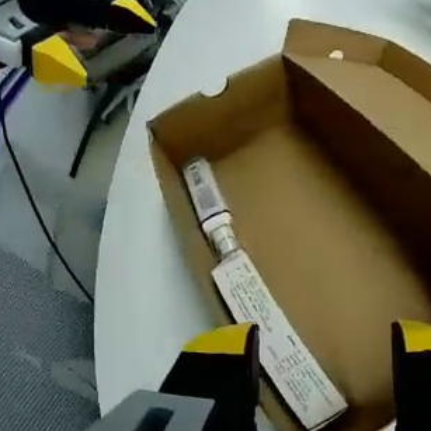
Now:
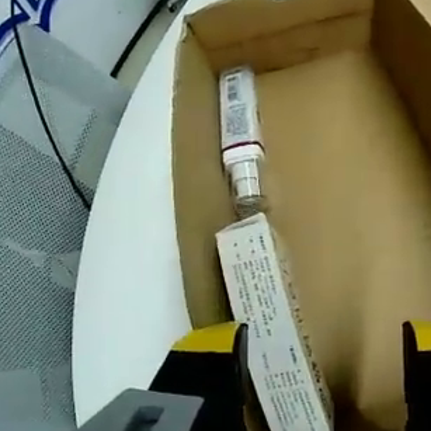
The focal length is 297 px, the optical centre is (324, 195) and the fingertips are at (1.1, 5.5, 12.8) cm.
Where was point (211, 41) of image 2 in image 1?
[170, 141]
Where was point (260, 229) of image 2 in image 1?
[243, 260]
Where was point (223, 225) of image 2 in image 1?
[216, 267]
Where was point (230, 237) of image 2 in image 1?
[223, 271]
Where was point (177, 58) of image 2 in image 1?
[152, 157]
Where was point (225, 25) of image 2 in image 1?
[179, 126]
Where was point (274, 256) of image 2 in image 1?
[258, 276]
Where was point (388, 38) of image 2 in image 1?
[304, 107]
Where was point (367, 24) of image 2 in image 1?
[285, 101]
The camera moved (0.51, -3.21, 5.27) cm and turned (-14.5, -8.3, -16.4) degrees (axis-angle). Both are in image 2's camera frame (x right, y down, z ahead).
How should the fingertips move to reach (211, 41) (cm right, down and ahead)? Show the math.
In image 1: (170, 141)
Lens distortion: large, but it mostly cancels out here
Corrected for the turn = (170, 141) rotated by (14.5, 8.3, 16.4) degrees = (241, 26)
Shift in x = 241 - 211 = 30 px
Pixels from centre = 241 - 324 = -83 px
Depth = (focal length * move right - pixels from centre * move ahead) / shift = (297 * 0.51 - (-83) * 5.27) / 30 = (151.47 - (-437.41)) / 30 = 588.88 / 30 = 19.6 cm
Right of the camera ≈ -8.8 cm
Down from the camera ≈ -12.0 cm
Offset = (right, down, depth) - fingertips = (-8.8, -12.0, 19.6) - (1.1, 5.5, 12.8) = (-9.9, -17.5, 6.8) cm
Between the fingers? no
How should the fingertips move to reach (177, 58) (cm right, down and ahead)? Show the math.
In image 1: (152, 157)
Lens distortion: large, but it mostly cancels out here
Corrected for the turn = (152, 157) rotated by (14.5, 8.3, 16.4) degrees = (222, 39)
Shift in x = 222 - 177 = 45 px
Pixels from centre = 222 - 324 = -102 px
Depth = (focal length * move right - pixels from centre * move ahead) / shift = (297 * 0.51 - (-102) * 5.27) / 45 = (151.47 - (-537.54)) / 45 = 689.01 / 45 = 15.3 cm
Right of the camera ≈ -9.1 cm
Down from the camera ≈ -8.5 cm
Offset = (right, down, depth) - fingertips = (-9.1, -8.5, 15.3) - (1.1, 5.5, 12.8) = (-10.2, -14.0, 2.5) cm
Between the fingers? no
